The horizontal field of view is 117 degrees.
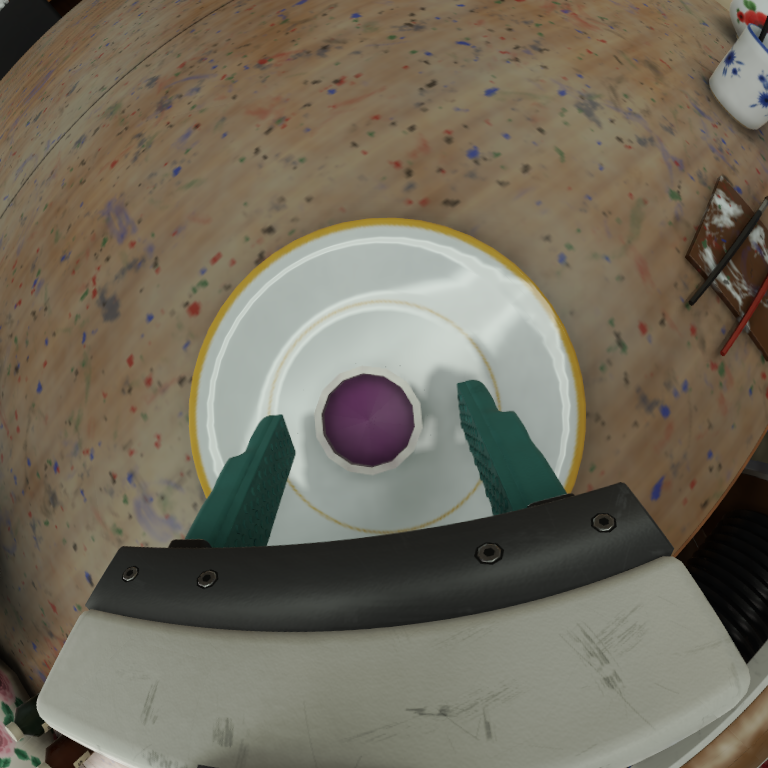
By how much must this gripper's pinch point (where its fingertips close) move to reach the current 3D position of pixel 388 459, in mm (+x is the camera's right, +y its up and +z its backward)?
(7, -16, 0)

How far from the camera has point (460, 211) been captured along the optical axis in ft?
0.666

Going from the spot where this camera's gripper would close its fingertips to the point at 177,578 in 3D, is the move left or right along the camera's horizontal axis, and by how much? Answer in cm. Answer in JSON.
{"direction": "left", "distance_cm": 3.5}

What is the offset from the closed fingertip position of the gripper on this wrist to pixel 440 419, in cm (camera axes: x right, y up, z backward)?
(3.4, -0.4, -3.8)

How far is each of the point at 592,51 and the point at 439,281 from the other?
0.293 meters

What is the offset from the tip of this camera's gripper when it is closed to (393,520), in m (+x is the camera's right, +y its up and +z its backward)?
(0.010, -0.057, -0.036)

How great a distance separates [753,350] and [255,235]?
1.179 feet

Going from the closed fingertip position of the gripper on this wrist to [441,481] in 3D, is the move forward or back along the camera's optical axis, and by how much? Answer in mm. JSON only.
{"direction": "forward", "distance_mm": 36}

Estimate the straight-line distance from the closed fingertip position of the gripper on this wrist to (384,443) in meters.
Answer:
0.011

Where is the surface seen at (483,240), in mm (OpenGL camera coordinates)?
(57, 83, -201)

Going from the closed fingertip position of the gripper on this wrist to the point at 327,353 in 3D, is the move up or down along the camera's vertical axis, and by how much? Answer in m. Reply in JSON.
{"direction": "up", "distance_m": 0.031}

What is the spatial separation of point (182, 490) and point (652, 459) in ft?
0.949

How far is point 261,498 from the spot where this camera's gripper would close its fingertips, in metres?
0.057

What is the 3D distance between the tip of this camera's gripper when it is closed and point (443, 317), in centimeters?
7.3

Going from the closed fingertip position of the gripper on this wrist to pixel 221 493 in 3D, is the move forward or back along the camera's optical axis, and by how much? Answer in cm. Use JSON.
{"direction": "back", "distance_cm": 4.8}

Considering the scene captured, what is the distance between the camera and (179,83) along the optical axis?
233 mm

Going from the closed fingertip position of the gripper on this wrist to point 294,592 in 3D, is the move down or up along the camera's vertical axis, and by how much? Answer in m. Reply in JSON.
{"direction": "down", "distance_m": 0.020}

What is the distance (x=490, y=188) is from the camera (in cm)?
20.3

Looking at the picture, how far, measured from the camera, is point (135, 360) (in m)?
0.213

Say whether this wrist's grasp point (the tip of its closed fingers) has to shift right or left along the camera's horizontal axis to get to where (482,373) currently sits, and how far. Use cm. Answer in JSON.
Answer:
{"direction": "right", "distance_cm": 5.6}
